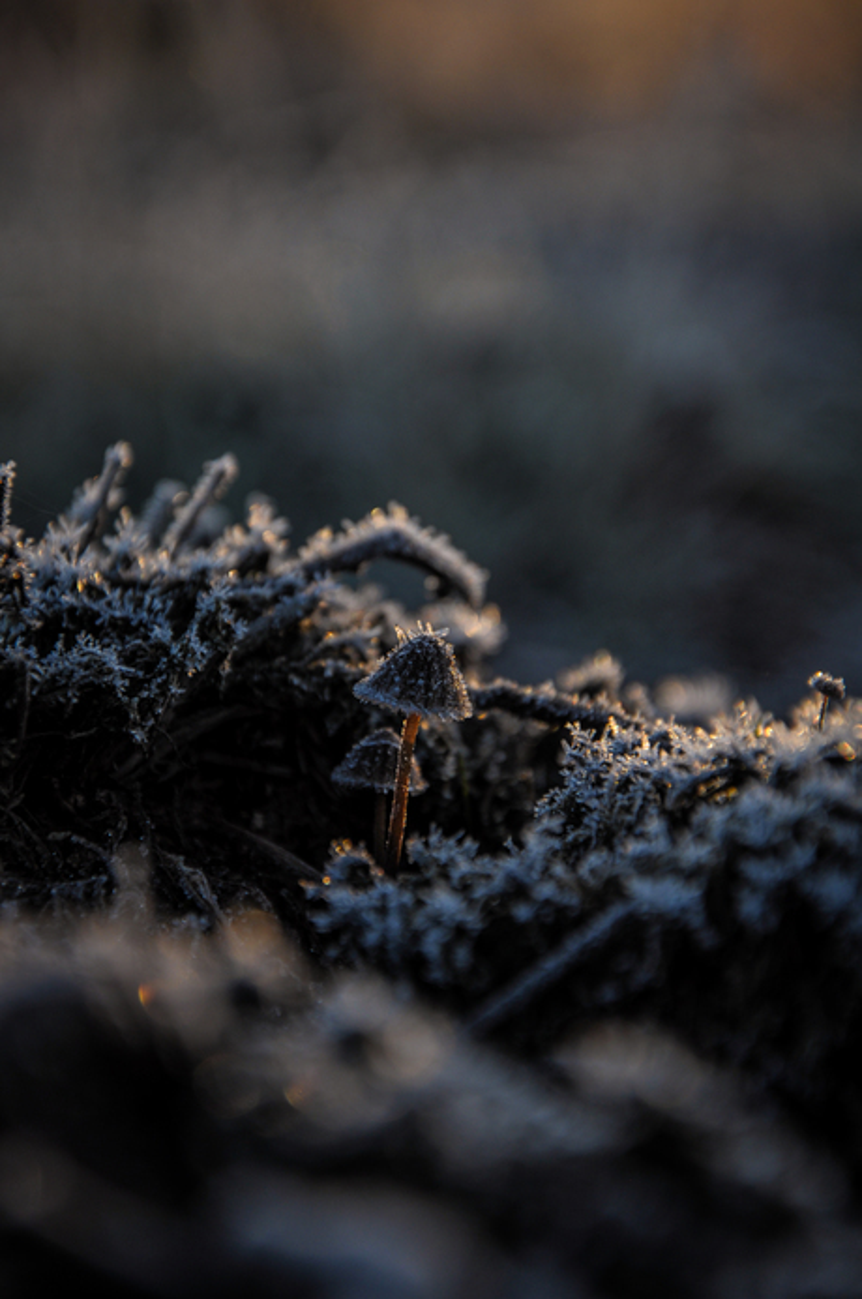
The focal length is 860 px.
Any idea how wide the frost-covered mushroom @ (418, 700) is (centimeters)? Tell me briefly. Answer: About 1.2 cm, judging by the image.
Need to know how long the mushroom stem @ (401, 793) is before moving on. Report lengths in centimeters. Tell me briefly. Answer: Roughly 1.7 cm at its longest.
The length of the frost-covered mushroom @ (418, 700) is what (centimeters)? Tell me briefly. Answer: Probably 2.6 cm.
Estimate, in the real 3D scene, the distance from the frost-covered mushroom @ (418, 700) to the mushroom stem @ (401, 793). Report lengths in centimeters. Tell me briefly. Answer: 1.0 cm or so.
